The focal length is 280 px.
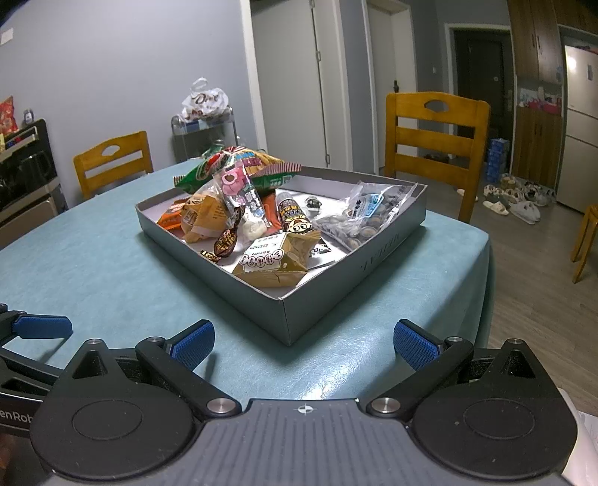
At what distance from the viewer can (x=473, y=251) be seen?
214 mm

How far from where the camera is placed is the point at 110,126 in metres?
1.162

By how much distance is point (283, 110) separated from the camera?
248.4cm

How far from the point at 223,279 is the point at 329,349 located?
0.253 feet

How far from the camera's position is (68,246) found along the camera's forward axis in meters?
0.342

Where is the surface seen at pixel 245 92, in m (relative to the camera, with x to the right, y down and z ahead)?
(-0.400, -1.106, 1.614)

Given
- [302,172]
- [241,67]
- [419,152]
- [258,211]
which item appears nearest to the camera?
[258,211]

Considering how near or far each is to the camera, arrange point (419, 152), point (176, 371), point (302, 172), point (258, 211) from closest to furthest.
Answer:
1. point (176, 371)
2. point (258, 211)
3. point (302, 172)
4. point (419, 152)

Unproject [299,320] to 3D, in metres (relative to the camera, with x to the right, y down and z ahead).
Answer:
(-0.003, 0.035, 0.150)

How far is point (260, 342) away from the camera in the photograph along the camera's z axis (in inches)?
6.34

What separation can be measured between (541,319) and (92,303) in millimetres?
1557

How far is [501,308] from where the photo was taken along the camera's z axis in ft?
3.493

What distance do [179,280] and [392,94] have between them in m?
1.080

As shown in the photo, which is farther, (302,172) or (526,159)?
(526,159)

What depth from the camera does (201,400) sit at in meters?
0.057

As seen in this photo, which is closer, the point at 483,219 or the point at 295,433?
the point at 295,433

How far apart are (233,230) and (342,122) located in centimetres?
238.8

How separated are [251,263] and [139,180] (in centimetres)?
66.3

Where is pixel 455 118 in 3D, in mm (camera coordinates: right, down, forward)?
(530, -489, 794)

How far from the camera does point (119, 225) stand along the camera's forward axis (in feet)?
1.225

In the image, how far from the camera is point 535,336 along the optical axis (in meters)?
0.887

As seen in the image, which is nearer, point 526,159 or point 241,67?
point 241,67

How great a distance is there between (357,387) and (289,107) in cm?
277.7
